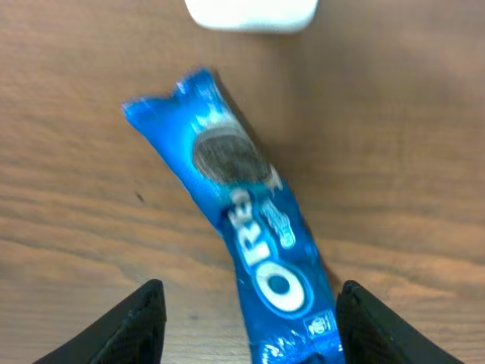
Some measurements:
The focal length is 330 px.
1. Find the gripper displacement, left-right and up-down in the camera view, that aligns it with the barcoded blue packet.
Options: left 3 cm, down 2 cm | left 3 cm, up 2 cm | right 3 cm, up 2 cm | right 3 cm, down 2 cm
left 3 cm, up 2 cm
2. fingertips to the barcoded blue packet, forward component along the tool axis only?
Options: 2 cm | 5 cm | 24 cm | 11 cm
11 cm
